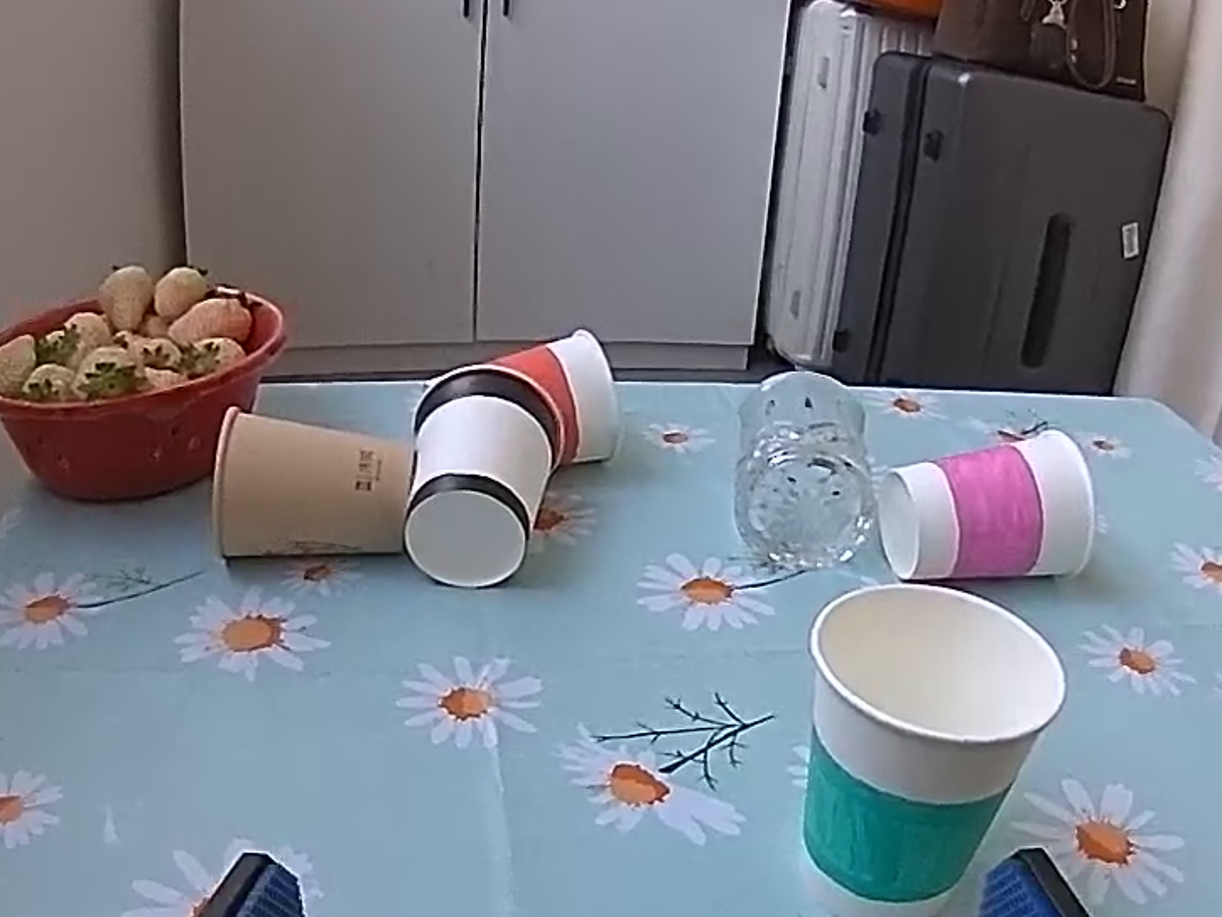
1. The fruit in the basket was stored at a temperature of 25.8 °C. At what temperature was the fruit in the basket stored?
It was stored at 25.8 °C.
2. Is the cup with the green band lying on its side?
No, it is standing upright.
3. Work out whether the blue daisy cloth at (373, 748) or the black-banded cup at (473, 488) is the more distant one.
the black-banded cup
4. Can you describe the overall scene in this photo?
Several paper cups, a clear plastic or glass container and a red basket of pale strawberries sit on a table with a floral cloth. Behind the table are a light-coloured cabinet and some suitcases with a bag on top. The tips of a gripper show at the bottom edge.
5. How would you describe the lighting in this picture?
Soft, fairly even indoor light
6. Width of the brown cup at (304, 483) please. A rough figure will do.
6 cm
